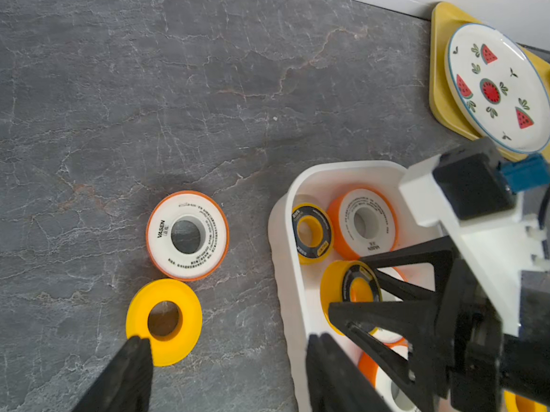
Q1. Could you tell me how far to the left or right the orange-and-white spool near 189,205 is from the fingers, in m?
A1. Left: 0.034 m.

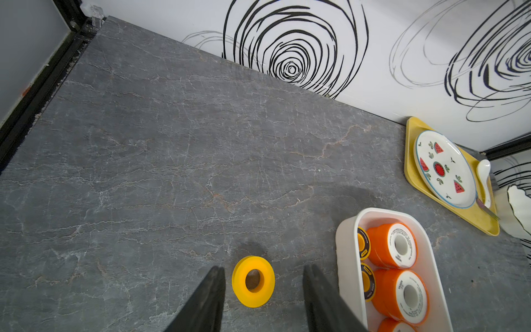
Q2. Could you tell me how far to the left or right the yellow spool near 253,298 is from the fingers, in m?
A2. Left: 0.014 m.

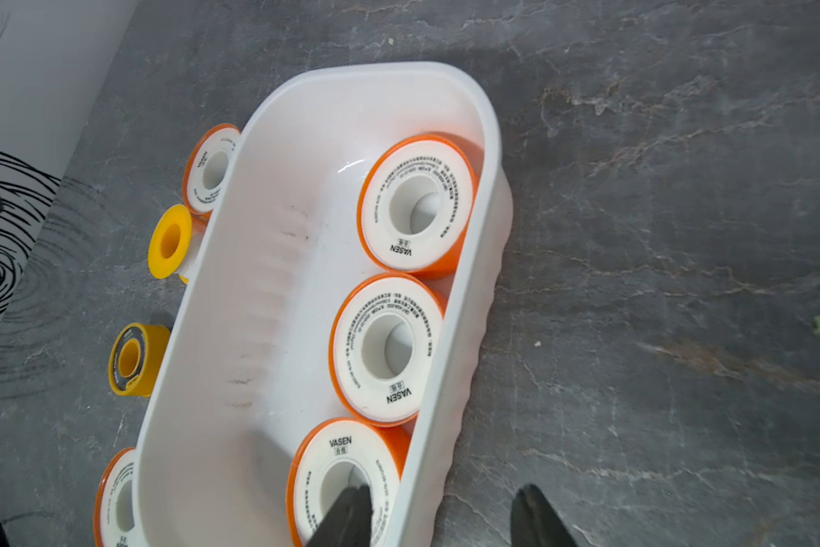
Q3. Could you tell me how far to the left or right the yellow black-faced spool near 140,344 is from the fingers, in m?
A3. Left: 0.241 m.

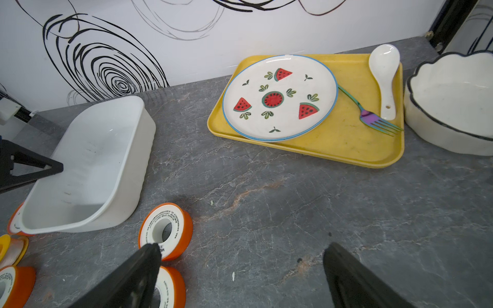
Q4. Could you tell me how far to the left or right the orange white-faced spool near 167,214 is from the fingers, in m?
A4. Left: 0.110 m.

